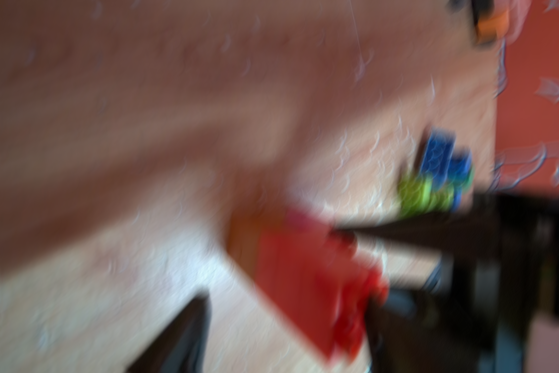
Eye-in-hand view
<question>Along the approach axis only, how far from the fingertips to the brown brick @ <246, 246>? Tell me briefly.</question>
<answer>The brown brick @ <246, 246>: 4.6 cm.</answer>
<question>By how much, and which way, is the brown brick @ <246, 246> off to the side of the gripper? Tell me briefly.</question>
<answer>Probably 2.4 cm to the left.</answer>
